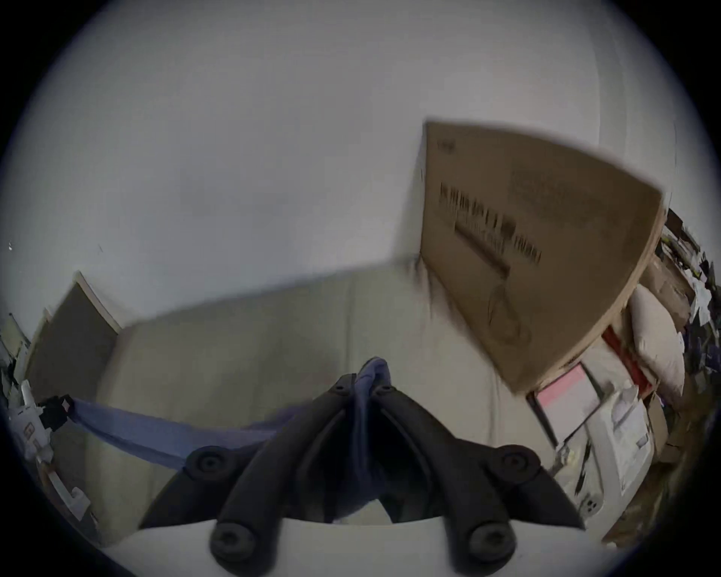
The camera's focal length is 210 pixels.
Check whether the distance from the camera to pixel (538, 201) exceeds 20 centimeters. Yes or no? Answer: Yes.
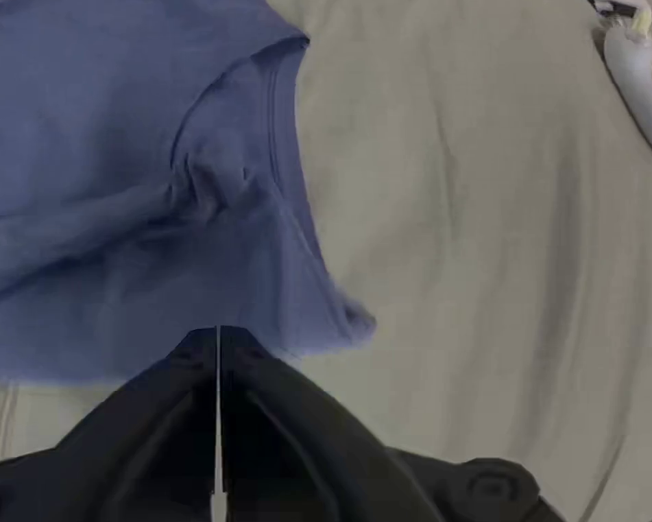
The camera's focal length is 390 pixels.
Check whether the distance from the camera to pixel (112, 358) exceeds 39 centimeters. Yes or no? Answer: No.
